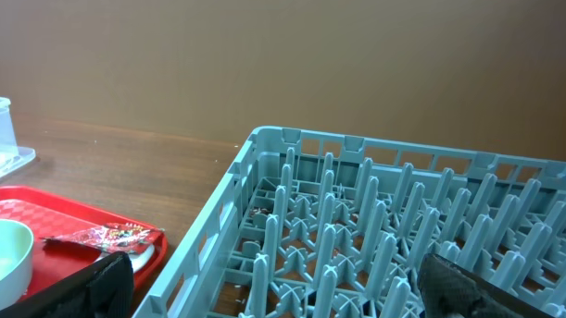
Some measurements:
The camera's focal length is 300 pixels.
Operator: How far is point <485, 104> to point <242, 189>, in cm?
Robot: 47.0
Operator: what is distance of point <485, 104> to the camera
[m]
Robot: 0.544
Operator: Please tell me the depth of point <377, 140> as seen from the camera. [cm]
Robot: 44.9
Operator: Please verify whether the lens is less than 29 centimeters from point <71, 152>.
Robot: no
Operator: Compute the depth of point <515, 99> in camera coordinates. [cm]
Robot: 53.4
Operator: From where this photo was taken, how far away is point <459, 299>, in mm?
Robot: 76
